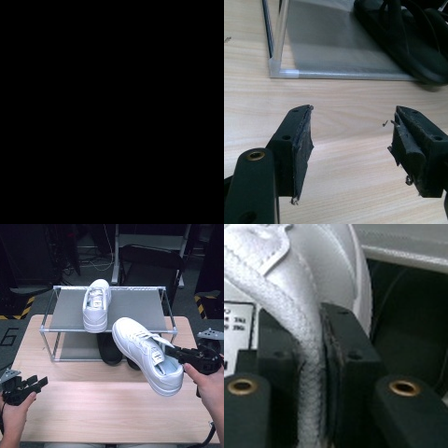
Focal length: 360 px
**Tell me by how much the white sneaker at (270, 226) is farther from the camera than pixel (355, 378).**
3.9 cm

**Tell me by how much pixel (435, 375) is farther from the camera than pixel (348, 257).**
20.5 cm

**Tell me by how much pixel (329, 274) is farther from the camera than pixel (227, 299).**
5.0 cm

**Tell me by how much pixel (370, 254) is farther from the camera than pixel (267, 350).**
18.9 cm

